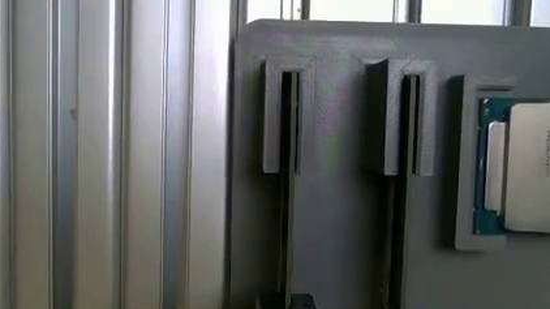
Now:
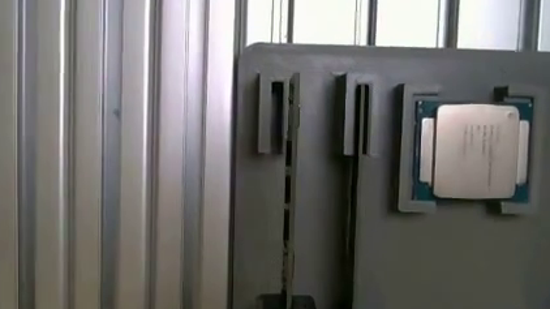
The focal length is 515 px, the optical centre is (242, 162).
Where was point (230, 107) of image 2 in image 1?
[225, 102]
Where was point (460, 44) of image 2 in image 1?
[535, 20]
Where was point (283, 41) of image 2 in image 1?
[296, 16]
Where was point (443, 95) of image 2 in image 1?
[518, 91]
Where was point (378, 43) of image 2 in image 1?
[425, 19]
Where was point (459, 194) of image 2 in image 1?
[539, 227]
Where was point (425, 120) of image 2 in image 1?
[493, 125]
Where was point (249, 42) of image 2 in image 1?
[251, 17]
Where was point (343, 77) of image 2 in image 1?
[382, 66]
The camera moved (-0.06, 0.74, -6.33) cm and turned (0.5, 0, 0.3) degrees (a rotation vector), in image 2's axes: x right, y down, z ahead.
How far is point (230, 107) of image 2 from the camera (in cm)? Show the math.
Same point in image 1: (225, 102)
Lens distortion: small
Corrected for the turn = (225, 102) rotated by (-0.5, 0, -0.3) degrees = (225, 107)
Disparity in x = 225 − 230 = -5 px, too small to triangulate
Depth ≈ 24.3 cm
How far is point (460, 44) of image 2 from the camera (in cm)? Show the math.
Same point in image 1: (535, 20)
Lens distortion: small
Corrected for the turn = (535, 20) rotated by (-0.5, 0, -0.3) degrees = (534, 23)
Disparity in x = 534 − 460 = 74 px
Pixels from centre = 534 − 242 = 292 px
Depth = (focal length × move right − pixels from centre × move ahead) / disparity = (515 × (-0.06) − 292 × (-6.33)) / 74 = (-30.9 − (-1848.36)) / 74 = 1817.46 / 74 = 24.6 cm
